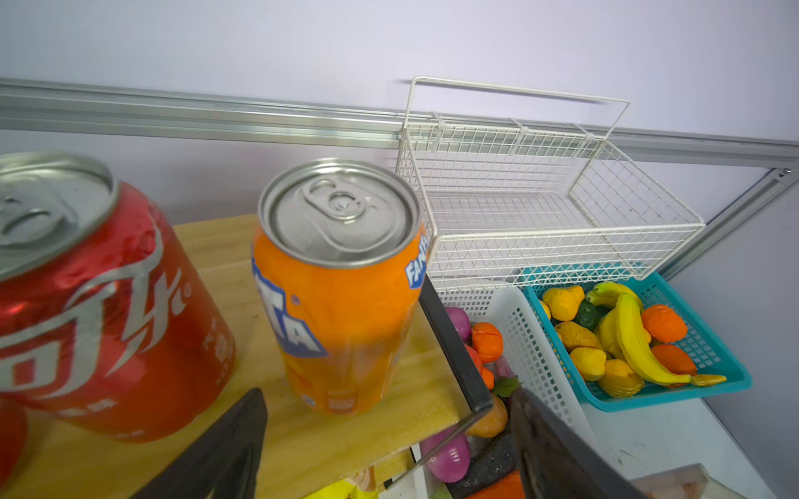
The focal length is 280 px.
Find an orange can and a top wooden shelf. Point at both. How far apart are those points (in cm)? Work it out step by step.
Orange can: pixel (341, 293), depth ≈ 8.3 cm
Top wooden shelf: pixel (217, 241), depth ≈ 22.6 cm
Difference in the image plane ≈ 12.7 cm
Depth difference = 22.6 − 8.3 = 14.3 cm
Distance = √(difference in the image plane² + depth difference²) = √(12.7² + 14.3²) = 19.1 cm
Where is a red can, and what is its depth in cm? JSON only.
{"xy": [99, 311], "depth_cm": 8.0}
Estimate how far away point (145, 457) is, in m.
0.136
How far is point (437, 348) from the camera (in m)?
0.188
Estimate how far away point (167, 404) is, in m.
0.121
